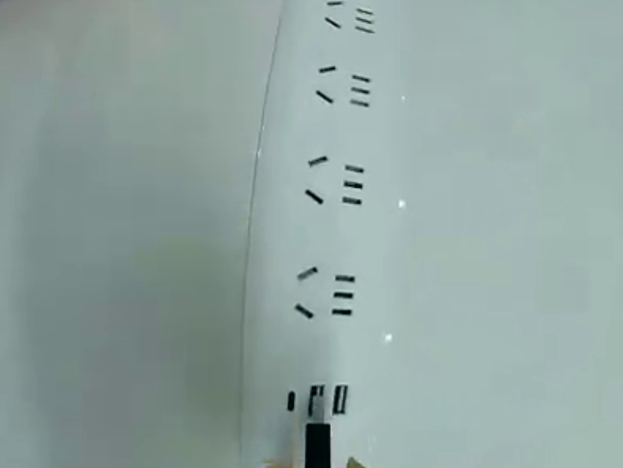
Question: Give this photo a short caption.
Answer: Plugging into a white power strip

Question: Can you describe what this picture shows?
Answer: A long white power strip with a row of sockets lies on a pale surface, and a connector with a black body is held at the ports near the bottom of the view.

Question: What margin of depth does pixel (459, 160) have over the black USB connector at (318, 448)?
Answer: 1.8 in.

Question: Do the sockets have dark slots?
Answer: Yes, the slots in the sockets are dark.

